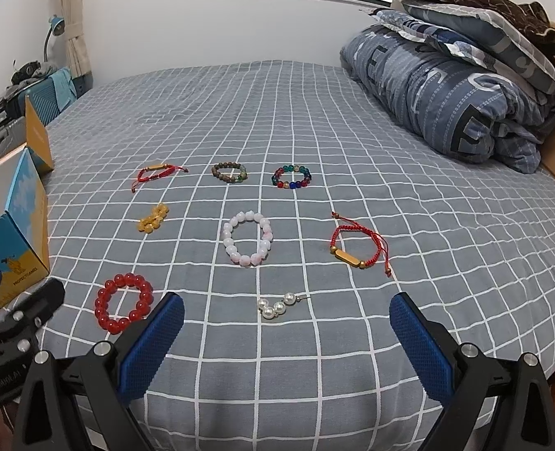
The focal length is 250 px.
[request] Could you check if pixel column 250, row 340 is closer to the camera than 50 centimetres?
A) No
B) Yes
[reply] B
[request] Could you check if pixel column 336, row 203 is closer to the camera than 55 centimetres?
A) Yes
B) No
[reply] A
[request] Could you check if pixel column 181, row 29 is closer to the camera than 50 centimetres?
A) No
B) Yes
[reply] A
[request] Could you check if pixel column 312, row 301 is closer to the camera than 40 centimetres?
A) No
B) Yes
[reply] B
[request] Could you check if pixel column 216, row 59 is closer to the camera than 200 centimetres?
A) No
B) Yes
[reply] B
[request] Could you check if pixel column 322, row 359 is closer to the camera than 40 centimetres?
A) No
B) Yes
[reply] B
